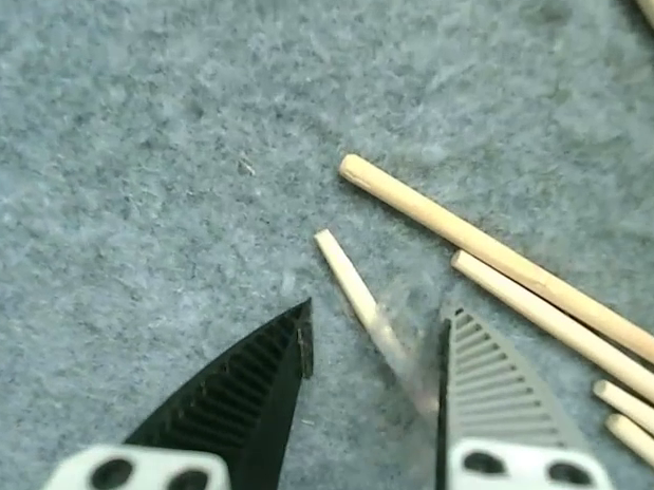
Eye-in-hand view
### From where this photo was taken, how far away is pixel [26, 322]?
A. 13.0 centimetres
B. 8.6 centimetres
A

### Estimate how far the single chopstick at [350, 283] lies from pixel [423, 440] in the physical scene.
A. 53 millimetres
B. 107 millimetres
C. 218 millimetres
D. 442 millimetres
A

